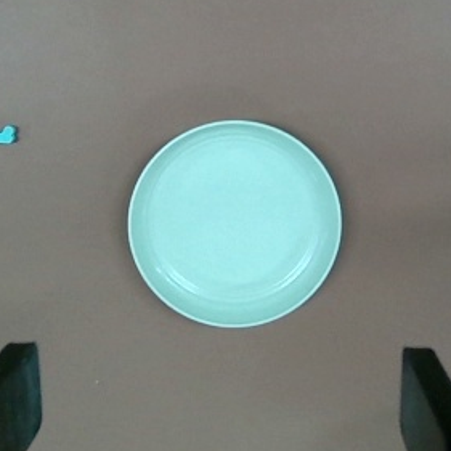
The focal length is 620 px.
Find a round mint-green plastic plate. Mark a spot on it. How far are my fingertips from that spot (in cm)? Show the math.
Where the fingertips would meet: at (226, 361), depth ≈ 16.4 cm
Round mint-green plastic plate: at (236, 212), depth ≈ 59.7 cm
Ahead = object depth - fingertip depth = 59.7 - 16.4 = 43.3 cm
Right of the fingertips ≈ -1.8 cm
Down from the fingertips ≈ 1.4 cm
Distance = √(ahead² + right² + down²) = √(43.3² + (-1.8)² + 1.4²) = 43.4 cm
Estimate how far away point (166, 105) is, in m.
0.58
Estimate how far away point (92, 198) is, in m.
0.59
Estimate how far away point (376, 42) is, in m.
0.59
